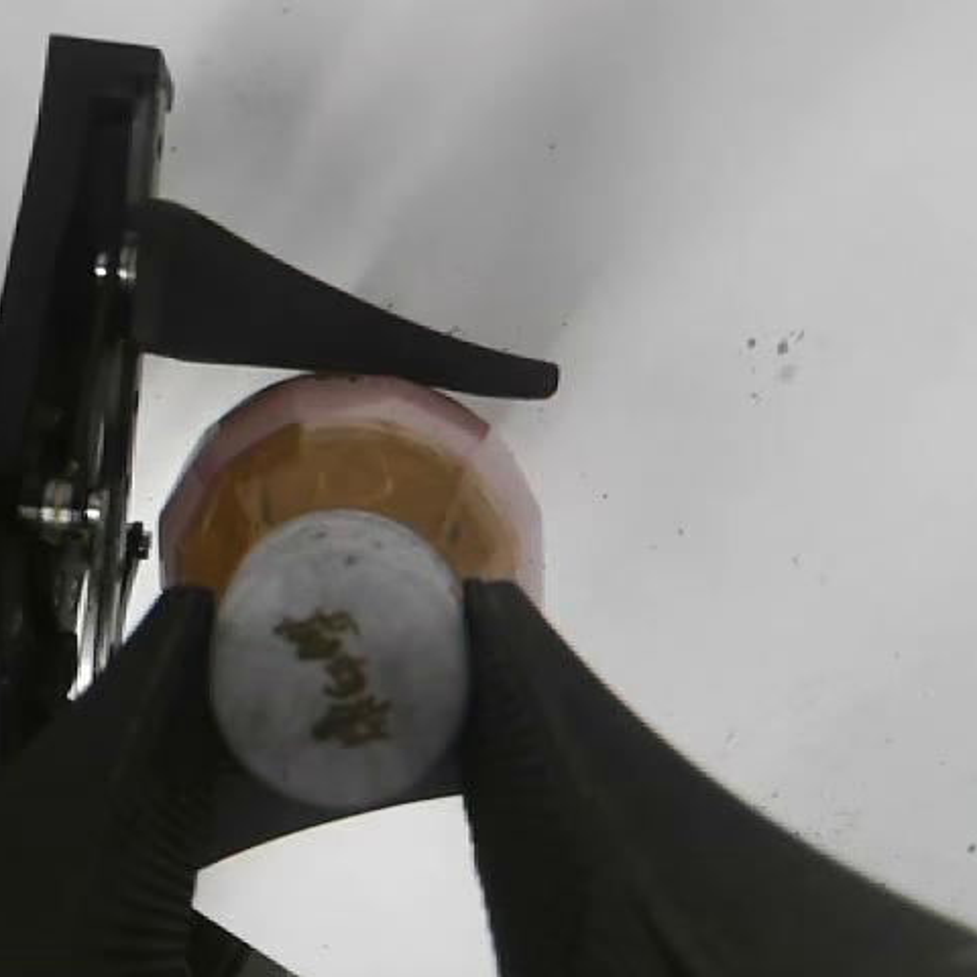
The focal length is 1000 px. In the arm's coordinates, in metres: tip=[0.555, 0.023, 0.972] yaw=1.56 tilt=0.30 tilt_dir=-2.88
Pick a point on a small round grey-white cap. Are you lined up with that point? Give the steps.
Small round grey-white cap: pixel (342, 656)
Going straight down, the gripper lands at: (343, 661)
Offset right in the image ≈ 0.001 m
Offset up in the image ≈ 0.006 m
Image right, in the arm's axes = (cos(yaw), sin(yaw)) = (cos(1.56), sin(1.56)) = (0.011, 1.000)
Image up, in the arm's axes = (-sin(yaw), cos(yaw)) = (-1.000, 0.011)
Move = offset right × image right + offset up × image up = 0.001 × (0.011, 1.000) + 0.006 × (-1.000, 0.011) = (-0.006, 0.001) m
Goal = tip + move = (0.555, 0.023) + (-0.006, 0.001) = (0.549, 0.024) m
Length of the move = √((-0.006)² + 0.001²) = 0.006 m
Lined up (within 0.02 m)? 0.006 < 0.02, so yes
